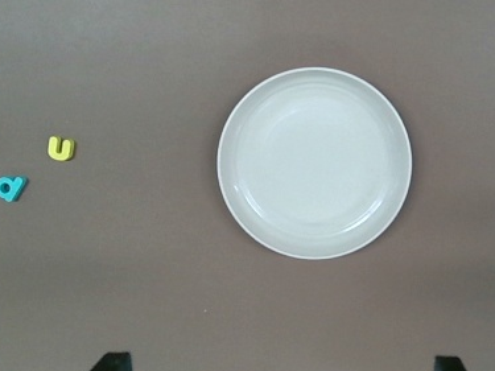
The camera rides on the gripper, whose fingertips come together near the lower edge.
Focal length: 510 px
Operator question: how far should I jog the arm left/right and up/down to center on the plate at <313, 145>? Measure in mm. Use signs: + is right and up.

(6, 53)

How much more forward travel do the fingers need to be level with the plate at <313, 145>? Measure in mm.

382

